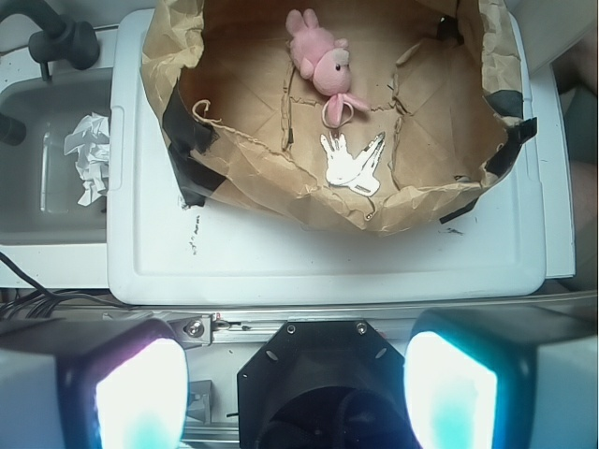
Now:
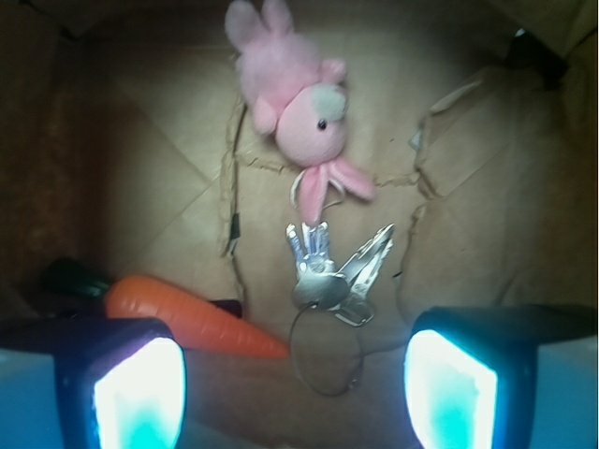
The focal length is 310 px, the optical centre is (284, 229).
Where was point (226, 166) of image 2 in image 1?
[284, 100]
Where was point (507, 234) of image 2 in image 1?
[454, 132]
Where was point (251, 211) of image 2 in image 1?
[299, 127]
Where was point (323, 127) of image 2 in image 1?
[338, 69]
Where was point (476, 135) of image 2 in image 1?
[426, 78]
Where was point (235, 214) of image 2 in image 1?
[290, 128]
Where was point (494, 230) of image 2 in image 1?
[446, 131]
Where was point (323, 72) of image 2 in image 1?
[336, 45]
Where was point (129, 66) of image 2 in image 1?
[227, 53]
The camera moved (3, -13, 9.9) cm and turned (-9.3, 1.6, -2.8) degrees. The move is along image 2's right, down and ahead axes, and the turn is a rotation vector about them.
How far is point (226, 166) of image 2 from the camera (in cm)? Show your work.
Match in image 1: (284, 100)
Lens distortion: small
Without the rotation = (284, 100) rotated by (9.3, -1.6, 2.8) degrees = (283, 36)
Parallax in y = 36 - 166 = -130 px
Pixels from centre = 36 - 229 = -193 px
Depth = (focal length * move down - pixels from centre * move ahead) / parallax = (310 * (-13) - (-193) * 9.9) / (-130) = (-4030 - (-1910.7)) / (-130) = -2119.3 / (-130) = 16.3 cm
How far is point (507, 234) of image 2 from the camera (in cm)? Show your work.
Match in image 1: (454, 132)
Lens distortion: too large to triangulate
Depth by eye ≈ 16.8 cm
